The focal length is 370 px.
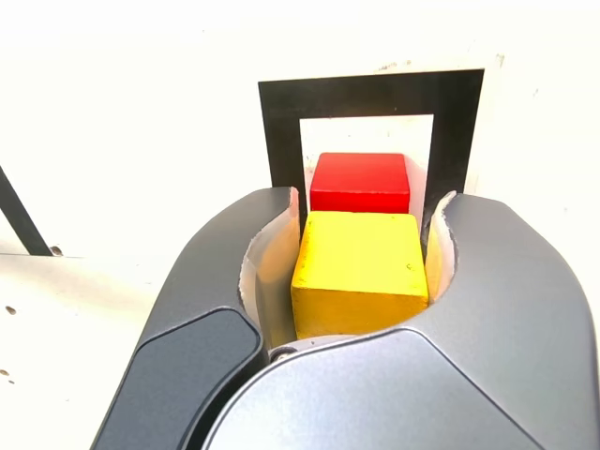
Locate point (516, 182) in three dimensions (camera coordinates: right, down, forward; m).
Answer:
(0.105, -0.021, 0.174)

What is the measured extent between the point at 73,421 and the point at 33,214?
0.966 feet

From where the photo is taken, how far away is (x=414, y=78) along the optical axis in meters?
0.157

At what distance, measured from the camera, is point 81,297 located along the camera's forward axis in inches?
11.04

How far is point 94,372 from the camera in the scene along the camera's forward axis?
34.1cm

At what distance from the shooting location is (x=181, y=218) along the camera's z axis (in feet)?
0.723

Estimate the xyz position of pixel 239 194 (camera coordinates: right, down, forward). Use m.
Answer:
(-0.032, -0.017, 0.204)

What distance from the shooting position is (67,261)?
0.259m

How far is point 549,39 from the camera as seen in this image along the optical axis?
0.141 metres

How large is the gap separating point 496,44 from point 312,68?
7.5 centimetres

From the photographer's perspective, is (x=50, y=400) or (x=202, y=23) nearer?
(x=202, y=23)

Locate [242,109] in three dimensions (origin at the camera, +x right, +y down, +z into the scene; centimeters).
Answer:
(-2.7, -5.6, 17.7)

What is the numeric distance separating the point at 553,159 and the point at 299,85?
0.121m

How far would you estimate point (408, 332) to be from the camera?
62 millimetres

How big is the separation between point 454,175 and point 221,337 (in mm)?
148

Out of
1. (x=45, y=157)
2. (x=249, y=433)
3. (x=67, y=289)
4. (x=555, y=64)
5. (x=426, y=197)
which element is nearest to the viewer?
(x=249, y=433)

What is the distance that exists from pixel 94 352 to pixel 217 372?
319 mm

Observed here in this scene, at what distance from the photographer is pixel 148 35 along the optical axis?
0.165m

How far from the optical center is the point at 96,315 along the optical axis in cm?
29.0

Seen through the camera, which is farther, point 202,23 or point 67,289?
point 67,289

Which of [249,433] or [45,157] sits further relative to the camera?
[45,157]

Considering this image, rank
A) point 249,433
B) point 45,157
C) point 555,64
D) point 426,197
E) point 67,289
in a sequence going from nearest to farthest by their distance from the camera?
1. point 249,433
2. point 555,64
3. point 426,197
4. point 45,157
5. point 67,289

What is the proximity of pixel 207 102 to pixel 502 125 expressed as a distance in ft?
0.448
